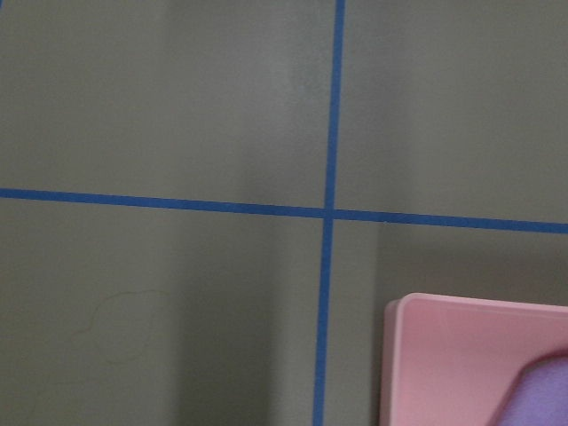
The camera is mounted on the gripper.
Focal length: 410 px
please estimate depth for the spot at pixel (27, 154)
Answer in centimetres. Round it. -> about 44 cm
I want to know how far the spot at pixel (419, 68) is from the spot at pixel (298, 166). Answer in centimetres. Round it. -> about 17 cm
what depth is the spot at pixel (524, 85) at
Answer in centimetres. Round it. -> about 43 cm
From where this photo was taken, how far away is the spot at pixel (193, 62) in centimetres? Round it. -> about 45 cm
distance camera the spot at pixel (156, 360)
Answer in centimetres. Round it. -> about 40 cm
